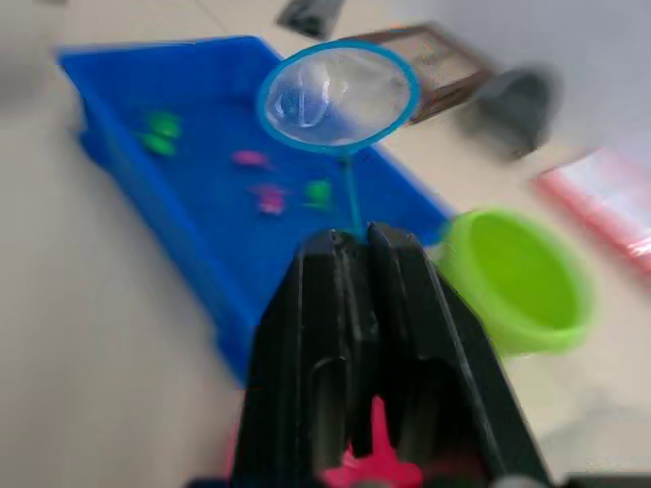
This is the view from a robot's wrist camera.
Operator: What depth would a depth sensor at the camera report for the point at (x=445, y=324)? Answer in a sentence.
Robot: The point at (x=445, y=324) has a depth from the camera of 6.2 cm.
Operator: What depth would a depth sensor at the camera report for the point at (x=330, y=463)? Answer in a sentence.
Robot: The point at (x=330, y=463) has a depth from the camera of 6.4 cm.
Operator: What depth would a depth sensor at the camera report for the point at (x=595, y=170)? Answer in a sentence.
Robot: The point at (x=595, y=170) has a depth from the camera of 55.5 cm.
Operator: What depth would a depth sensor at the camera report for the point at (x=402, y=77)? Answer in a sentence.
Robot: The point at (x=402, y=77) has a depth from the camera of 18.2 cm.
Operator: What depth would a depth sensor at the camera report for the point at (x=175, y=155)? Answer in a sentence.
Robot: The point at (x=175, y=155) has a depth from the camera of 35.3 cm.
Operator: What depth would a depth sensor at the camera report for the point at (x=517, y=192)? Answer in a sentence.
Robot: The point at (x=517, y=192) has a depth from the camera of 51.3 cm.
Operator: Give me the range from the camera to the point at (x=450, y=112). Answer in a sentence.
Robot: The distance between the lens and the point at (x=450, y=112) is 58.9 cm.
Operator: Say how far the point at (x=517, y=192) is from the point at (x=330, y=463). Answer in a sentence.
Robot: A string stretched from the point at (x=517, y=192) to the point at (x=330, y=463) would measure 52.2 cm.
